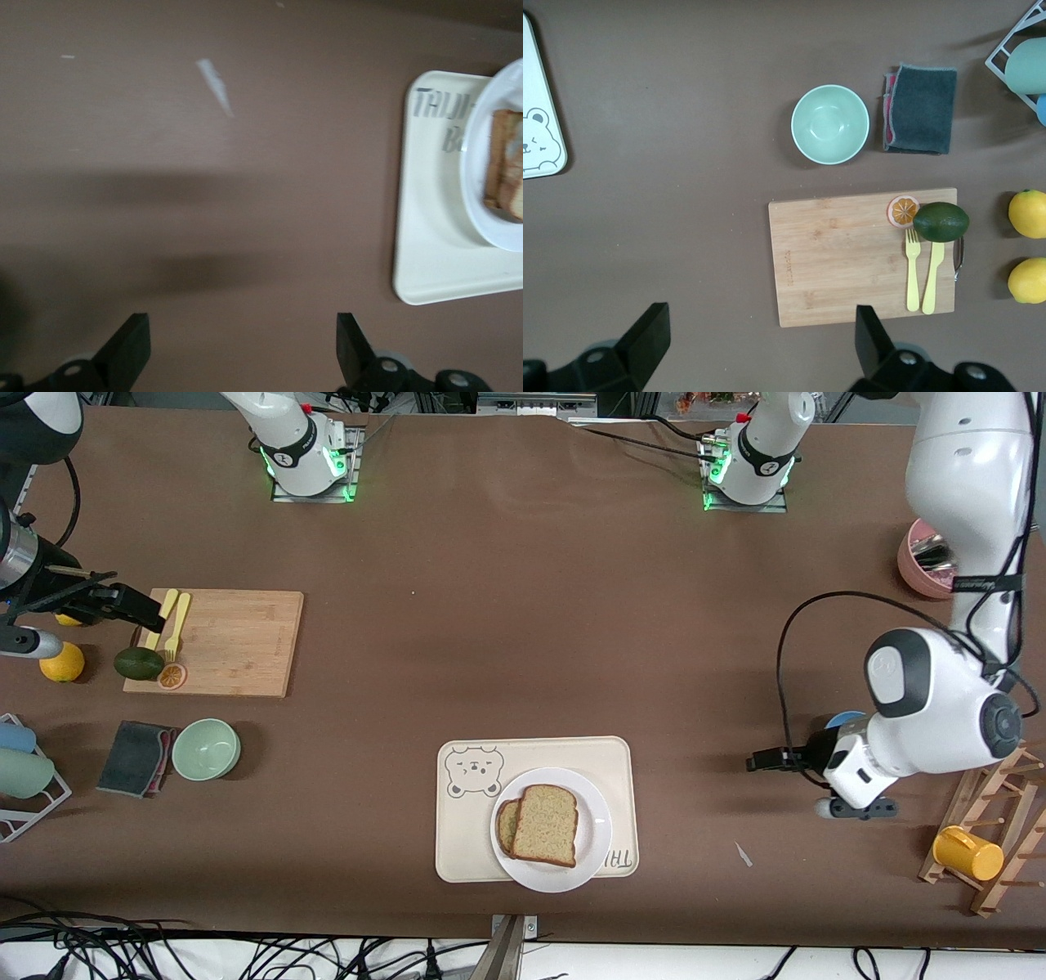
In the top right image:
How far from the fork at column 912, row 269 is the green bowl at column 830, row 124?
My estimate is 29.8 centimetres.
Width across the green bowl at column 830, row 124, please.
Looks like 12.1 centimetres.
